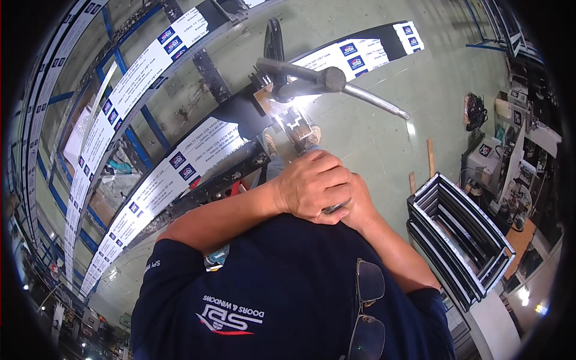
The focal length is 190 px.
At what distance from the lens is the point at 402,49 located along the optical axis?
0.34 meters

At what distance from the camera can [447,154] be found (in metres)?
1.72

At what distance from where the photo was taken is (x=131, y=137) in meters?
0.41

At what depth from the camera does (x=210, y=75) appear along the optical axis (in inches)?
14.48

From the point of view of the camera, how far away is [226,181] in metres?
0.51

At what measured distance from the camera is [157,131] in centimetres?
94.0

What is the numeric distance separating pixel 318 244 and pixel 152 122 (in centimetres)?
122.6

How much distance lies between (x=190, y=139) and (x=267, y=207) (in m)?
0.26

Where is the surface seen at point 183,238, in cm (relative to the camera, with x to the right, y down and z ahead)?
(-17.9, 9.4, 27.2)

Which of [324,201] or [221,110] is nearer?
[324,201]

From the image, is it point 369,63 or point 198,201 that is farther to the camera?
point 198,201

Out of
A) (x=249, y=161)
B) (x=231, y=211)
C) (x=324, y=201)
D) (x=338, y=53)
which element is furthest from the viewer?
(x=249, y=161)

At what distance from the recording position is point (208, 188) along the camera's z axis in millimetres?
507

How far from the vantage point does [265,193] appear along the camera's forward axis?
1.032 feet

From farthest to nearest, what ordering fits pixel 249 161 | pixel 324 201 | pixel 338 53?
pixel 249 161 > pixel 338 53 > pixel 324 201

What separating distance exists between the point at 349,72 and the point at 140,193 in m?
0.66

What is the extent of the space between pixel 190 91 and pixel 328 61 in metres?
1.08

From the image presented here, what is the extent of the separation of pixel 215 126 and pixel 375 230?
39.8 cm

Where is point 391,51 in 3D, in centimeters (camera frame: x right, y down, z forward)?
(28.5, -36.2, 34.5)

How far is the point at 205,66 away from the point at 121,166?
525 millimetres

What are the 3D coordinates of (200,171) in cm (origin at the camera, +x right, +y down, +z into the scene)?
(-21.7, -3.1, 42.7)

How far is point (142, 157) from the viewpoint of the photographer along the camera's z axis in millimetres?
436

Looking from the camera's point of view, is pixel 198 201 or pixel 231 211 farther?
pixel 198 201
